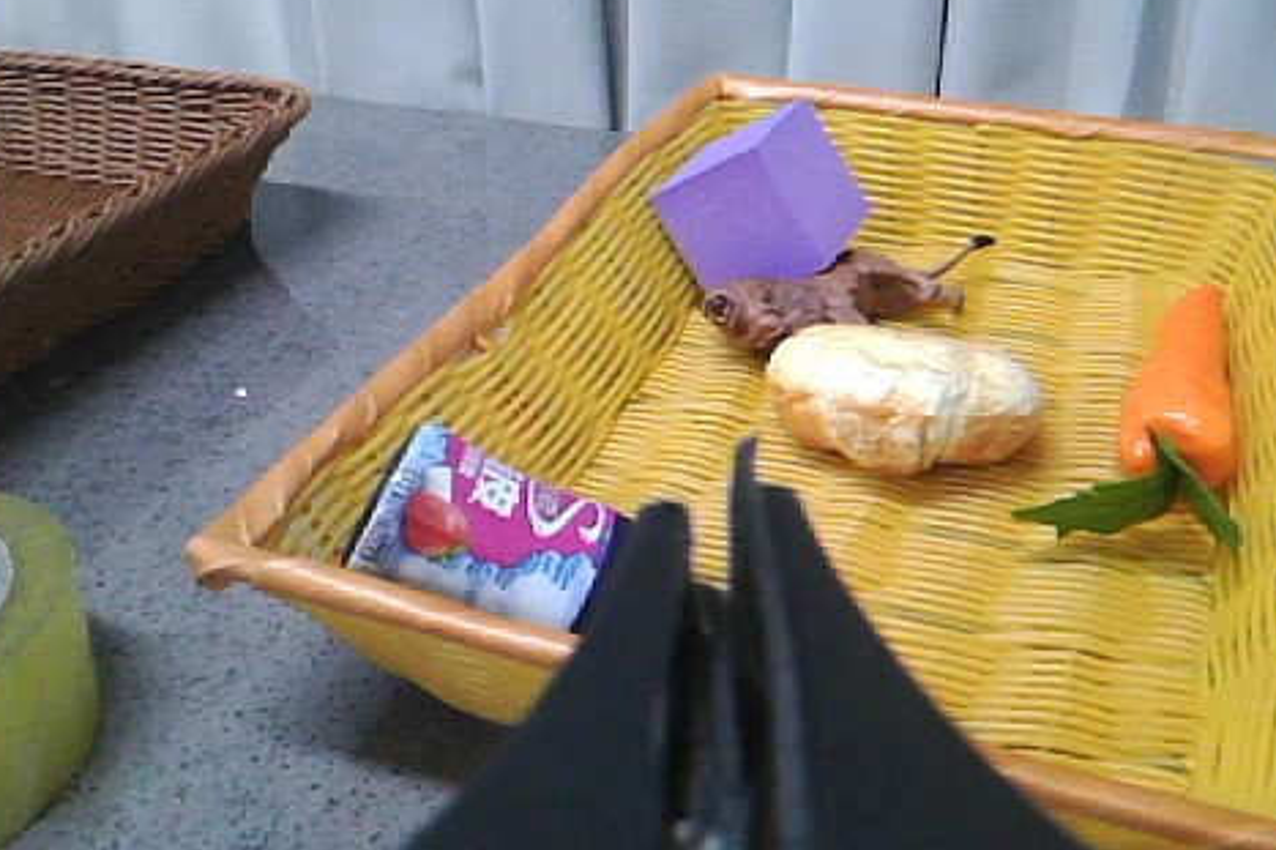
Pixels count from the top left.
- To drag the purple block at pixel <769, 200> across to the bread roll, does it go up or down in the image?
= down
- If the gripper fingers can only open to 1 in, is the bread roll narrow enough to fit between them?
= no
